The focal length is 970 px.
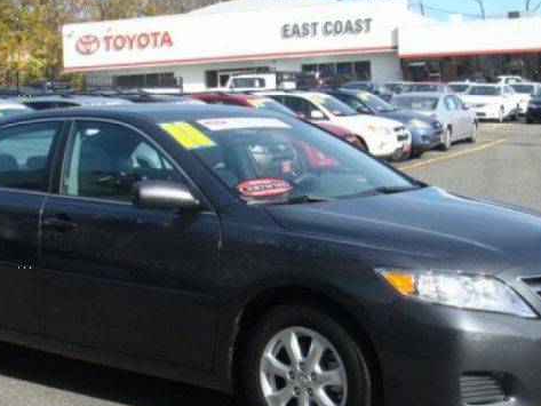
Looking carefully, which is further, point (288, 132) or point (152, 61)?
point (152, 61)

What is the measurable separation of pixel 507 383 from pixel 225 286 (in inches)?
55.8

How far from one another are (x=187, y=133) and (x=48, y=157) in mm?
929

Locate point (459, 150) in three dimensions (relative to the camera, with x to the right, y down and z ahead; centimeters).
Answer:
(493, -137, 2548)

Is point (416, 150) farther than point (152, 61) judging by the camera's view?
No

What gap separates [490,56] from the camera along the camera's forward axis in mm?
50779

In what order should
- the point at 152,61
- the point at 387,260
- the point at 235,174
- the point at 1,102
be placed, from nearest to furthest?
1. the point at 387,260
2. the point at 235,174
3. the point at 1,102
4. the point at 152,61

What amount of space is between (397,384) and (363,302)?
400mm

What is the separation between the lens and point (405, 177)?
6051 millimetres

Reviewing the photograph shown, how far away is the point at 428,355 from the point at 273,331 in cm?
78

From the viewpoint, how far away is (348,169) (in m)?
5.74

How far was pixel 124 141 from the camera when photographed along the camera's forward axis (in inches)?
217

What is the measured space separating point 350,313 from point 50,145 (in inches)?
89.8

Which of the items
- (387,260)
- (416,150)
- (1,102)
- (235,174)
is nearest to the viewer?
(387,260)

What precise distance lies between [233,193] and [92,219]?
2.86 ft

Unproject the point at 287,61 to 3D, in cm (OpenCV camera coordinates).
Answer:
(94, -778, 5328)

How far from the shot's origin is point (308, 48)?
52.2 metres

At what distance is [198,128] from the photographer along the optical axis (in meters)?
5.51

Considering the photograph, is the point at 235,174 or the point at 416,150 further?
the point at 416,150

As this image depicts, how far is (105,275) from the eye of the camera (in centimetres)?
526

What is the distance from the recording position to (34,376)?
6.10m

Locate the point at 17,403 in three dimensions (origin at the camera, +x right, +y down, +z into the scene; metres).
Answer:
(-1.46, 1.15, 5.55)

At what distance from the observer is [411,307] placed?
4.34 metres
